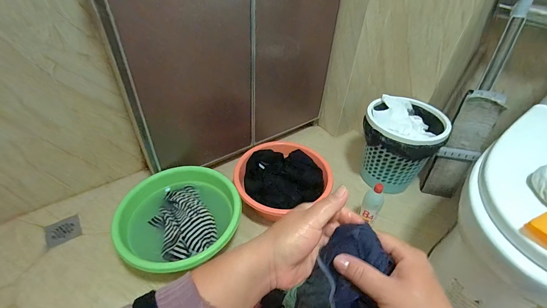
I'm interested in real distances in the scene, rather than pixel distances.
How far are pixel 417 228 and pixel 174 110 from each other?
909 mm

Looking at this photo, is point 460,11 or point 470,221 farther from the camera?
point 460,11

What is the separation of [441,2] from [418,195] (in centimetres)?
65.6

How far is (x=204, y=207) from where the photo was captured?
883 millimetres

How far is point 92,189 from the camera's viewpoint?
39.79 inches

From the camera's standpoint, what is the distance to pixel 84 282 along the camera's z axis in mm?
785

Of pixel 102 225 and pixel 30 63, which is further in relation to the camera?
pixel 102 225

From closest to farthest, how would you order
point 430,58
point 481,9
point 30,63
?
point 30,63 → point 481,9 → point 430,58

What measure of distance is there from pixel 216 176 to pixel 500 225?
74.0 centimetres

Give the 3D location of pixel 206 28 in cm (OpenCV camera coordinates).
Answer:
(-20.1, -37.7, 81.2)

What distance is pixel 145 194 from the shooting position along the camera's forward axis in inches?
34.46

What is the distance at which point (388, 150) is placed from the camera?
904 millimetres

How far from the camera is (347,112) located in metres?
1.210

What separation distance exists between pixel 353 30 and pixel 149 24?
0.693 metres

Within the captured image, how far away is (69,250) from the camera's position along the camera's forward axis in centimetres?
83.3

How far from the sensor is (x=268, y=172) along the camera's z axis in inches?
39.10

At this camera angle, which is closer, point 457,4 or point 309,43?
point 457,4

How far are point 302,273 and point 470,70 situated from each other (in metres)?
1.051

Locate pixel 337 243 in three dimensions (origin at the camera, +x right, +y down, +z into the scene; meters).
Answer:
(0.074, 0.102, 0.308)

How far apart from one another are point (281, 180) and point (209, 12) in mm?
591

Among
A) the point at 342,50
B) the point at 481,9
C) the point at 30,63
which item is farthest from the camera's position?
the point at 342,50

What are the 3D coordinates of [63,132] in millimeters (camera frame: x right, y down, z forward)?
(-719, -74, 925)

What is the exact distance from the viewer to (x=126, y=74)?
71.4 cm
